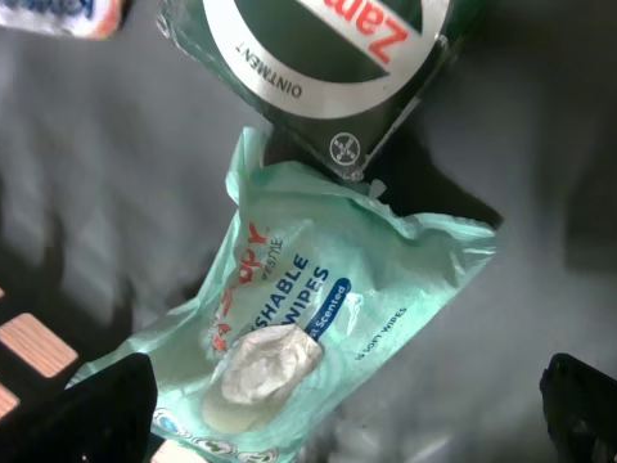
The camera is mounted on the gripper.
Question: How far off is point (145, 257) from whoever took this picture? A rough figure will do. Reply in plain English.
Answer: I'd estimate 16cm.

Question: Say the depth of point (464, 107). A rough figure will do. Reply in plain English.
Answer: Point (464, 107) sits about 11cm away.

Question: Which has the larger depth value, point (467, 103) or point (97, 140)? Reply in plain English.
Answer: Point (97, 140) is more distant.

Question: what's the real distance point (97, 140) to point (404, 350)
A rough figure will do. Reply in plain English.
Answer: Roughly 13cm.

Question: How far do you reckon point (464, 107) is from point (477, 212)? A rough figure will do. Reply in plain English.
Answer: roughly 3cm

